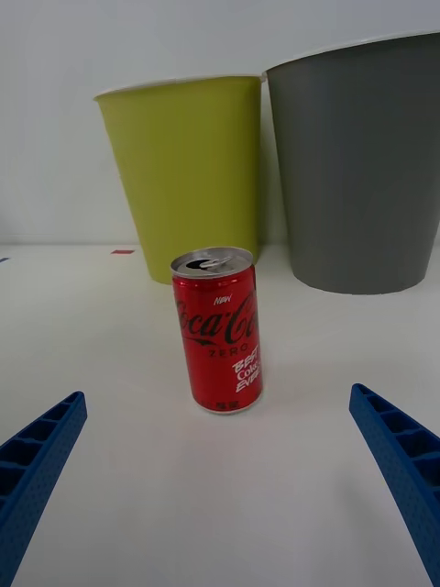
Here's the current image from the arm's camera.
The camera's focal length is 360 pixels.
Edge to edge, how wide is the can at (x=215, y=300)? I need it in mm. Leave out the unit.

48

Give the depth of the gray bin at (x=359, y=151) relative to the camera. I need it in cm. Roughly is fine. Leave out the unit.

32

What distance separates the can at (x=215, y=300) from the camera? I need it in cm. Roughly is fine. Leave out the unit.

20

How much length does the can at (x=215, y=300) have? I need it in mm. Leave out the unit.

110

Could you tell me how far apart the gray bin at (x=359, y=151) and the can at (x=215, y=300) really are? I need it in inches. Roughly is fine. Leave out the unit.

9

